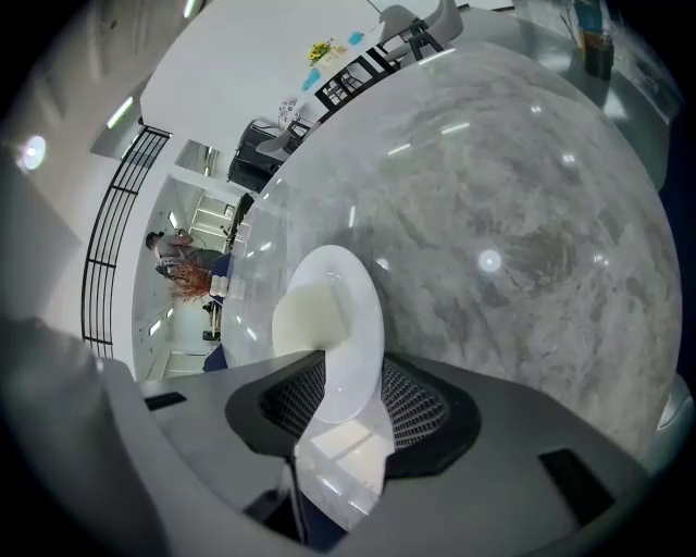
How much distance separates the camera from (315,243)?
193mm

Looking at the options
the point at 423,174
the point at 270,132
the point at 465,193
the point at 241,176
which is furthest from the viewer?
the point at 241,176

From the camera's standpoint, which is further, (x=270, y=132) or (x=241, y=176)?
(x=241, y=176)

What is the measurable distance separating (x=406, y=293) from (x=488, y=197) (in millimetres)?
80

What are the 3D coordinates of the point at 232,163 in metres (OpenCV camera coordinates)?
(-2.244, -2.090, 2.398)

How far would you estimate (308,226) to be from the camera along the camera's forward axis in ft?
0.704

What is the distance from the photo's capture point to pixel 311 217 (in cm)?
21.5

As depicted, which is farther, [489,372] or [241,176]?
[241,176]

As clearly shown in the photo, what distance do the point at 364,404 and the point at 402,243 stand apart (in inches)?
4.54

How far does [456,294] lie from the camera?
0.276 feet

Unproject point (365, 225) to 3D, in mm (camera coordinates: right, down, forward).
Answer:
(14, -42, 143)

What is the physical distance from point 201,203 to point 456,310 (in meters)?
7.974

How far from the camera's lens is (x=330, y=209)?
0.613 feet

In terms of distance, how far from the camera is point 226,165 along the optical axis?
15.605 ft

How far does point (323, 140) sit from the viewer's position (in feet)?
0.837

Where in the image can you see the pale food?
(307, 317)

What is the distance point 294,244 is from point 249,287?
0.234 meters

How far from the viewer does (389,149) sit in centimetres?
13.9
